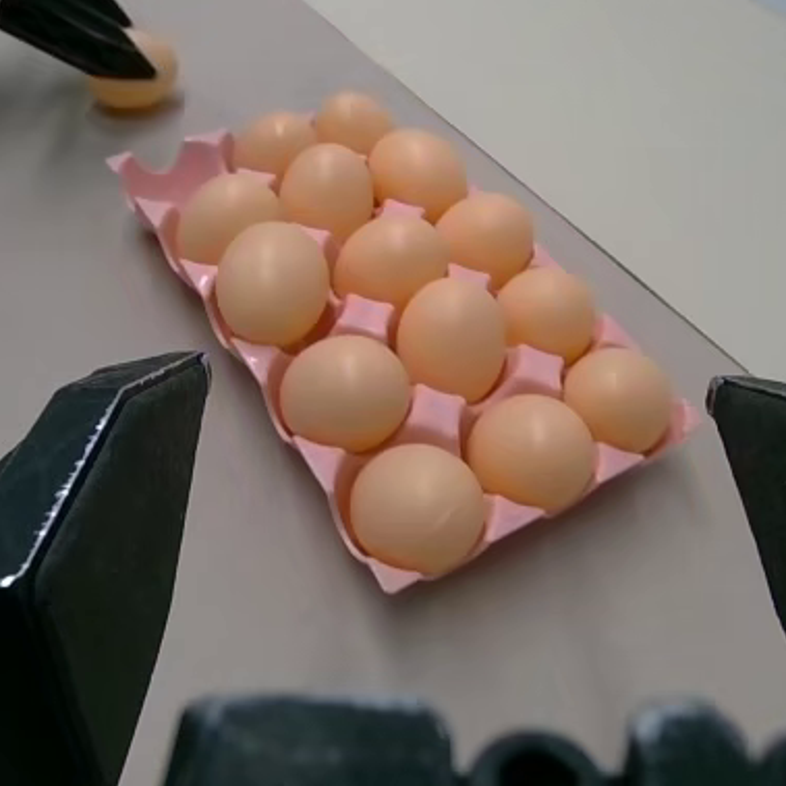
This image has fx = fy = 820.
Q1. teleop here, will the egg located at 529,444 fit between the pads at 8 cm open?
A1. yep

